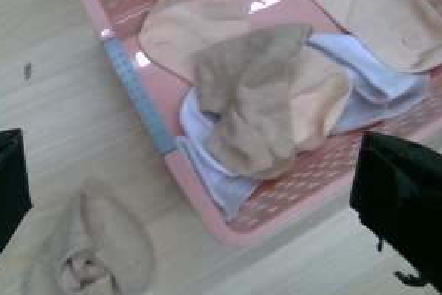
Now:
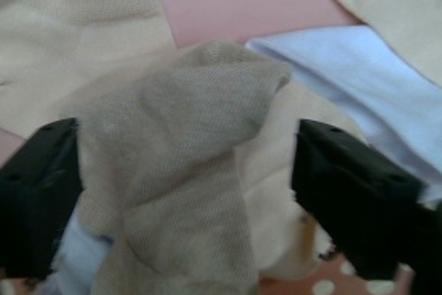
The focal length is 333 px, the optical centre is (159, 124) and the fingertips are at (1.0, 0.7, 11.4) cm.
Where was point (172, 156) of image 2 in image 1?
[263, 60]
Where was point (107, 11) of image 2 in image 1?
[219, 14]
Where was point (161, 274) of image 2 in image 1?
[249, 127]
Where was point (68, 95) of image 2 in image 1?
[195, 52]
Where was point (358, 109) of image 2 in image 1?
[346, 66]
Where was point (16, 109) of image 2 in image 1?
[168, 56]
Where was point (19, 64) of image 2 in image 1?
[173, 34]
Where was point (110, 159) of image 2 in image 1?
[227, 71]
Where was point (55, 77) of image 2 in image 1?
[190, 42]
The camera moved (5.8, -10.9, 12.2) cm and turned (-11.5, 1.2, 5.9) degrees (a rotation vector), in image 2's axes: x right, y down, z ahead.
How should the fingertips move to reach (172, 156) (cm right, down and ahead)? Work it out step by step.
Same point in image 1: (263, 60)
Lens distortion: small
Corrected for the turn = (263, 60) rotated by (11.5, -1.2, -5.9) degrees = (251, -23)
Disparity in y = -23 - 156 = -179 px
Pixels from centre = -23 - 124 = -147 px
Depth = (focal length * move down - pixels from centre * move ahead) / disparity = (333 * (-10.9) - (-147) * 12.2) / (-179) = (-3629.7 - (-1793.4)) / (-179) = -1836.3 / (-179) = 10.3 cm
Right of the camera = (x - centre x) * depth / focal length = (172 - 159) * 10.3 / 333 = 0.4 cm
Down from the camera = (y - centre y) * depth / focal length = (156 - 124) * 10.3 / 333 = 1.0 cm
From the fingertips = (right, down, depth) - fingertips = (0.4, 1.0, 10.3) - (1.0, 0.7, 11.4) = (-0.6, 0.3, -1.1) cm
Between the fingers? yes
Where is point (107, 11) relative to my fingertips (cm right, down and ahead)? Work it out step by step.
Same point in image 1: (219, 14)
Lens distortion: small
Corrected for the turn = (219, 14) rotated by (11.5, -1.2, -5.9) degrees = (201, -72)
Disparity in x = 201 - 107 = 94 px
Pixels from centre = 201 - 159 = 42 px
Depth = (focal length * move right - pixels from centre * move ahead) / disparity = (333 * 5.8 - 42 * 12.2) / 94 = (1931.4 - 512.4) / 94 = 1419 / 94 = 15.1 cm
Right of the camera = (x - centre x) * depth / focal length = (107 - 159) * 15.1 / 333 = -2.4 cm
Down from the camera = (y - centre y) * depth / focal length = (11 - 124) * 15.1 / 333 = -5.1 cm
From the fingertips = (right, down, depth) - fingertips = (-2.4, -5.1, 15.1) - (1.0, 0.7, 11.4) = (-3.4, -5.8, 3.7) cm
Between the fingers? no
